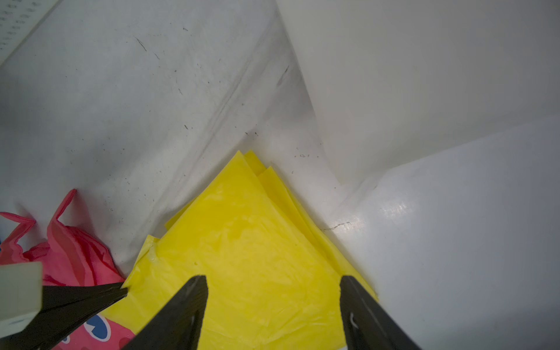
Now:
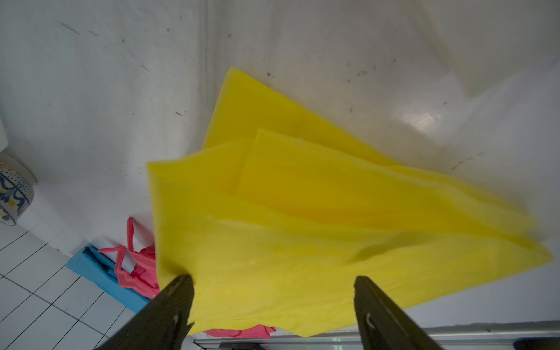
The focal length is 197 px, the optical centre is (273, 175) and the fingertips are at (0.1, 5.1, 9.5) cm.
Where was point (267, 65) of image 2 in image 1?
[256, 128]
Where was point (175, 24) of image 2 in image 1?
[214, 82]
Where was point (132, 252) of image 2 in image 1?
[57, 223]
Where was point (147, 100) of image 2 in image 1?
[168, 108]
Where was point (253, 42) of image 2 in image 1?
[254, 113]
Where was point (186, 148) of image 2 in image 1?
[177, 151]
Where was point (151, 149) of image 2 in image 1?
[146, 139]
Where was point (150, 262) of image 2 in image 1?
[69, 245]
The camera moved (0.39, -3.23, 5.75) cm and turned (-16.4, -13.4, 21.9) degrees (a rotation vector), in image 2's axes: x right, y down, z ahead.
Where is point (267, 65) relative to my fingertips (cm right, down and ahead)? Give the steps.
Same point in image 1: (256, 128)
Lens distortion: small
Corrected for the turn = (256, 128) rotated by (16.4, 13.4, -21.9) degrees = (272, 66)
Shift in x = 272 − 267 = 5 px, too small to triangulate
Depth ≈ 10.3 cm
Right of the camera ≈ -0.3 cm
Down from the camera ≈ -5.4 cm
From the fingertips = (right, down, depth) − fingertips = (-0.3, -5.4, 10.3) − (0.1, 5.1, 9.5) = (-0.4, -10.5, 0.8) cm
Between the fingers? no
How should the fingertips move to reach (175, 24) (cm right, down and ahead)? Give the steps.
Same point in image 1: (214, 82)
Lens distortion: small, but non-square pixels can throw off triangulation
Depth ≈ 10.7 cm
Right of the camera ≈ -5.4 cm
Down from the camera ≈ -7.7 cm
From the fingertips = (right, down, depth) − fingertips = (-5.4, -7.7, 10.7) − (0.1, 5.1, 9.5) = (-5.5, -12.8, 1.2) cm
Between the fingers? no
